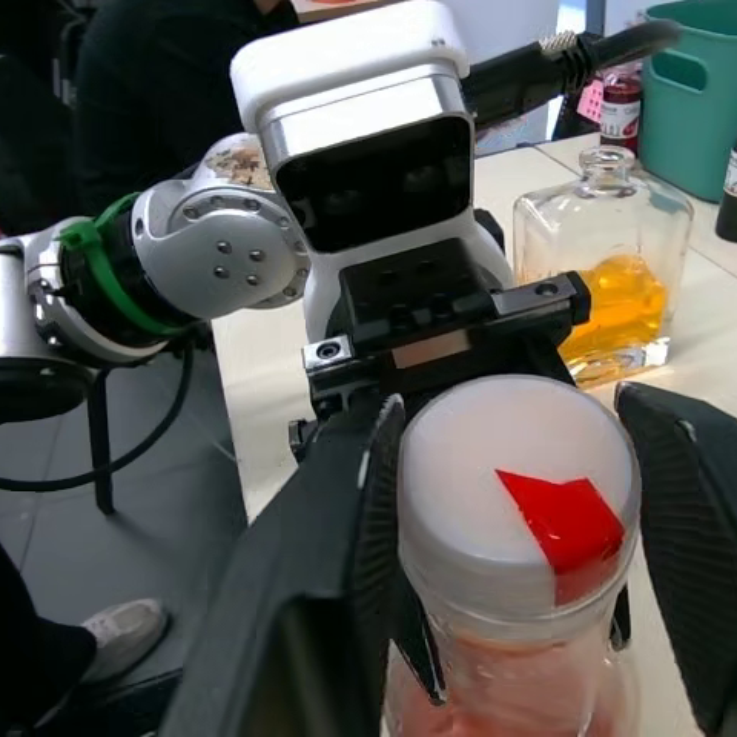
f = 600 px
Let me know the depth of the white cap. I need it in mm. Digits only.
86

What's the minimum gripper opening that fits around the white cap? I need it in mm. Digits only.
33

